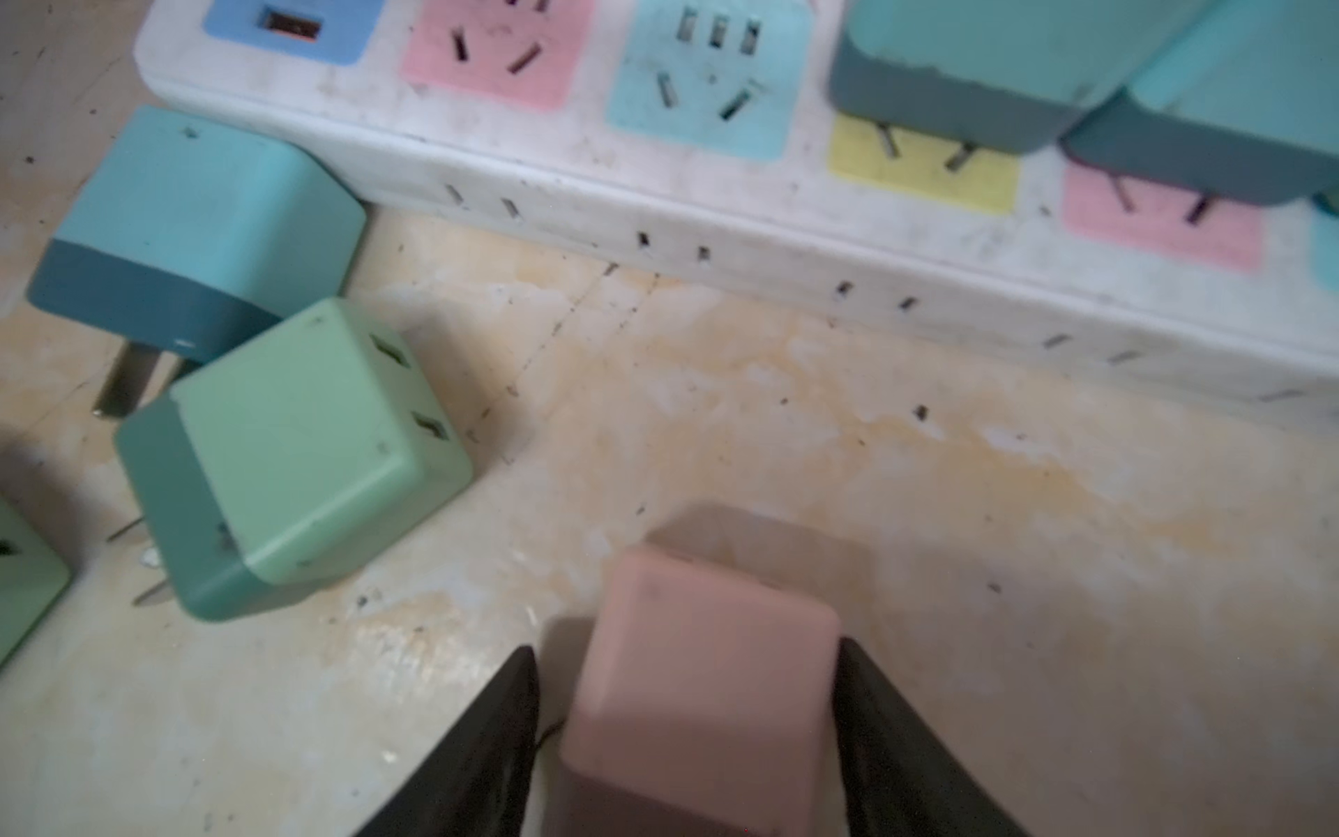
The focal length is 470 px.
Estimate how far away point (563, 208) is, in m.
0.098
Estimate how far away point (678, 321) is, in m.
0.112
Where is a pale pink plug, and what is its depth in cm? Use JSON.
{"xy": [707, 674], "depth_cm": 7.4}
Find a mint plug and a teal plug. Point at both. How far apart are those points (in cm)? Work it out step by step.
Mint plug: pixel (303, 450), depth: about 8.2 cm
Teal plug: pixel (196, 219), depth: about 9.1 cm
Gap in the image plane: about 5.0 cm
Depth gap = 9.1 - 8.2 = 0.9 cm
Total distance = sqrt(gap in the image plane^2 + depth gap^2) = sqrt(5.0^2 + 0.9^2) = 5.1 cm
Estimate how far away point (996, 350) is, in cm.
10.5
